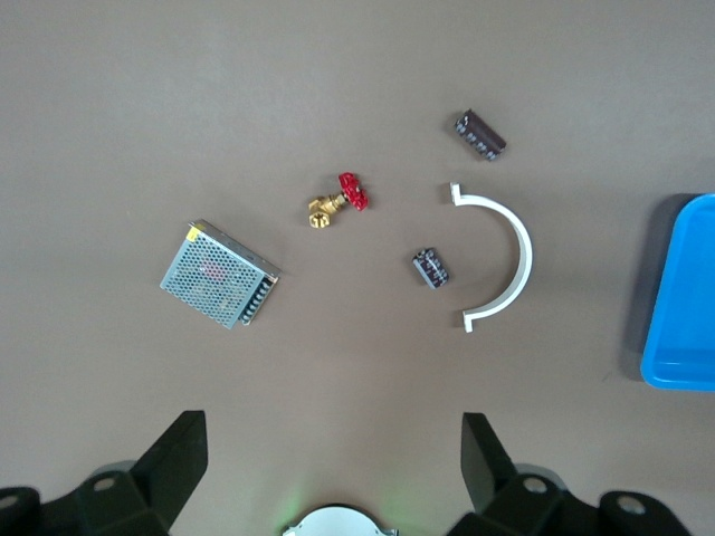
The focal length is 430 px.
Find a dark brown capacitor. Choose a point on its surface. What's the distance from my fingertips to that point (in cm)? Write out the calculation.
Where the fingertips would meet: at (333, 436), depth: about 16.4 cm
Dark brown capacitor: at (479, 134), depth: about 50.7 cm
Ahead = object depth - fingertip depth = 50.7 - 16.4 = 34.3 cm
Right of the fingertips: about 15.0 cm
Down from the fingertips: about -22.5 cm
Total distance = sqrt(ahead^2 + right^2 + down^2) = sqrt(34.3^2 + 15.0^2 + (-22.5)^2) = 43.7 cm
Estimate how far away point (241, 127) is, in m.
0.544
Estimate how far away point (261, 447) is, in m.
0.684
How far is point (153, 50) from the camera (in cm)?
52.3
